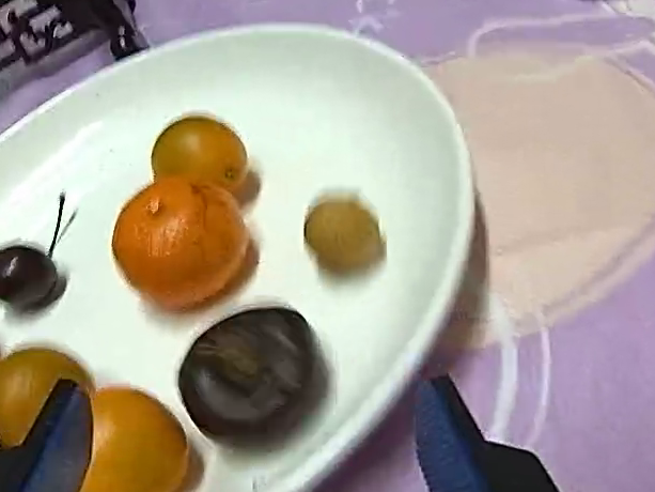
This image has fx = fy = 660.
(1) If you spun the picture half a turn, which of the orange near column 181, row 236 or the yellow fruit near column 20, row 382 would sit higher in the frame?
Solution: the yellow fruit
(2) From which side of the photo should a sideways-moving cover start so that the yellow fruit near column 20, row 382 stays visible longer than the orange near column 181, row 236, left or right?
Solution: right
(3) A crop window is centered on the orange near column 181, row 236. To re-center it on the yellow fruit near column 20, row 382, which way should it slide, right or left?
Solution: left
